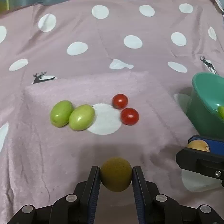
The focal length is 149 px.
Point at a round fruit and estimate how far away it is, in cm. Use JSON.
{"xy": [116, 177], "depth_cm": 10.8}
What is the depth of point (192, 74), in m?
0.404
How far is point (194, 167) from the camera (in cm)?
10.4
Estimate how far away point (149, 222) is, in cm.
6.5
